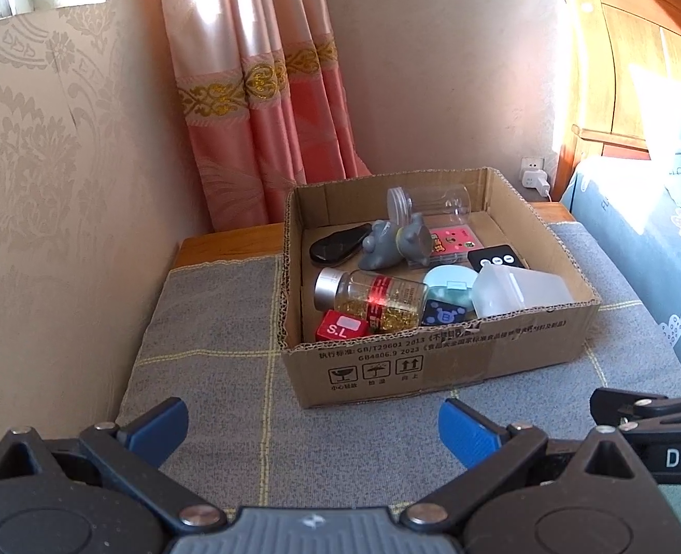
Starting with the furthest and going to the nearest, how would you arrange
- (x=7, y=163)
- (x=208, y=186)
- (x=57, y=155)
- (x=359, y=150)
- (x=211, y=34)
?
(x=359, y=150) → (x=208, y=186) → (x=211, y=34) → (x=57, y=155) → (x=7, y=163)

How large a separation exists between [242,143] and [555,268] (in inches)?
17.20

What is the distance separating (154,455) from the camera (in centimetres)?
9.8

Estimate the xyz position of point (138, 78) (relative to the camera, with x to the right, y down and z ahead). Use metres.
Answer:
(-0.251, -0.262, 0.397)

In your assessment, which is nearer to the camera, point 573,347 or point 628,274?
point 573,347

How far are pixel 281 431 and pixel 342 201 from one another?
0.280 metres

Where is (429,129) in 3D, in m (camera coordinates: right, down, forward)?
(0.271, -0.446, 1.086)

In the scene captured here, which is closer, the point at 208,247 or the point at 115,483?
the point at 115,483

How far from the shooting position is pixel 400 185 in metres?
0.451

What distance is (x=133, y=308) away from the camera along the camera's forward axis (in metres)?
0.387

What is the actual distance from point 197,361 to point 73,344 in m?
0.119

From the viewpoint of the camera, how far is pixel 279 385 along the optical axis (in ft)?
1.045

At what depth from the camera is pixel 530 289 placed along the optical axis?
0.283 metres

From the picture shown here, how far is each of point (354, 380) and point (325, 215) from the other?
0.797 feet

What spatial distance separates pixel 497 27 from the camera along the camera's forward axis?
87.4 cm

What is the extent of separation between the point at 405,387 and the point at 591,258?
31.6 centimetres

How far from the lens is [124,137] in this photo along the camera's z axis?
0.379 metres

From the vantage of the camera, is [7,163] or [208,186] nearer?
[7,163]

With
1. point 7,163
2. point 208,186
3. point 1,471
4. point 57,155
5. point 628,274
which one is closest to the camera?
point 1,471

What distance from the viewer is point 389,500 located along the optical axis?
9.31 inches

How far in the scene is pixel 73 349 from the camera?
276mm

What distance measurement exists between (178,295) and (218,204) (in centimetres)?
22.4

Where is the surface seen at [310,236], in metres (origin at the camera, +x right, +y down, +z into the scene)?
(-0.035, -0.049, 0.462)
